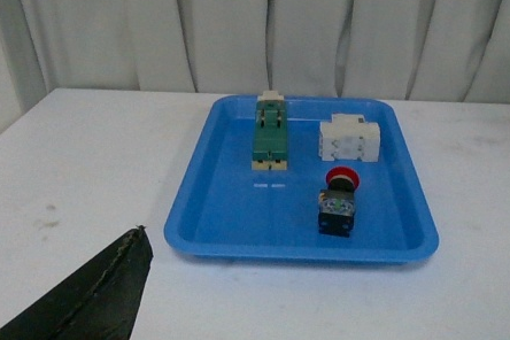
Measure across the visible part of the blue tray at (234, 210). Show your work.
Real span ≈ 25.5 cm
Edges: (186, 175), (419, 183)
Apparent span = √((419 − 186)² + (183 − 175)²) = 233 px
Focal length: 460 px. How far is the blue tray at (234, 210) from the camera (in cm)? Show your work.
Depth = focal length × real span ÷ apparent span = 460 × 25.5 ÷ 233 = 50.3 cm
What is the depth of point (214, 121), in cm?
62.0
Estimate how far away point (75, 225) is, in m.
0.484
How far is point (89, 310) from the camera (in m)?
0.075
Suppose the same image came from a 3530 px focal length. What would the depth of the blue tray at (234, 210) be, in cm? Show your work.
Depth = focal length × real span ÷ apparent span = 3530 × 25.5 ÷ 233 = 386.3 cm
